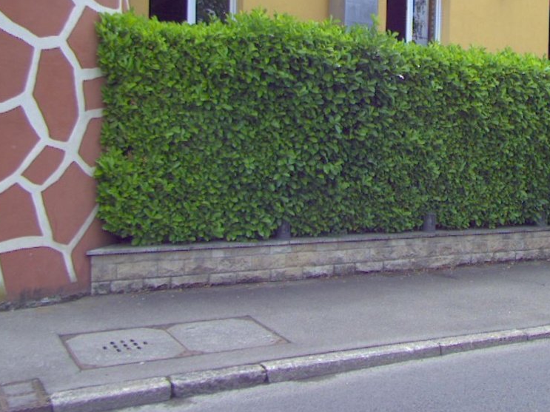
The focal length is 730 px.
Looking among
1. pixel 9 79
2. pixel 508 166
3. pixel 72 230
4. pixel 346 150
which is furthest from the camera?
pixel 508 166

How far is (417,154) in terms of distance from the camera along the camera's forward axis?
8.71 meters

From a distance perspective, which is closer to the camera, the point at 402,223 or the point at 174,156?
the point at 174,156

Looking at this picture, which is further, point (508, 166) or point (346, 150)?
point (508, 166)

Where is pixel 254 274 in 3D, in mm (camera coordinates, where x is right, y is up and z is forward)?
(-202, -692, 7770)

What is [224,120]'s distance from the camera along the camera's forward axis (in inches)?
297

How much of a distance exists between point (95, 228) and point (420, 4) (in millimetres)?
9303

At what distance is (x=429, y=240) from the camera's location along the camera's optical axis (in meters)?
8.91

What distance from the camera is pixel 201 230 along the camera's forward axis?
766cm

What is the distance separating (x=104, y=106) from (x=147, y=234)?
1.29 m

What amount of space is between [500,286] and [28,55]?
5.23 metres

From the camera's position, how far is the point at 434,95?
8695 mm

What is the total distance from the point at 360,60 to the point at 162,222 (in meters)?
2.76

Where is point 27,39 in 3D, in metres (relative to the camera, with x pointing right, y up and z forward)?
(-2.10, 1.38, 6.43)

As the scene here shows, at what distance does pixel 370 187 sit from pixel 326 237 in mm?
810

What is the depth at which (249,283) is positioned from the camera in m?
7.63

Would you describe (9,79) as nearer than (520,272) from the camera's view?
Yes

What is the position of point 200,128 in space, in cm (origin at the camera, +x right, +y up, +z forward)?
(-74, 76, 746)

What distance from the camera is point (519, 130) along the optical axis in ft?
30.5

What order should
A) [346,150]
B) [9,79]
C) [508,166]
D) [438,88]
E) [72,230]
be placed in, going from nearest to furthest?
[9,79], [72,230], [346,150], [438,88], [508,166]

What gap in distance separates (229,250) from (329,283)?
111 cm

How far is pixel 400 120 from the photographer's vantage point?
8553mm

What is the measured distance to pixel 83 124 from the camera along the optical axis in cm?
698
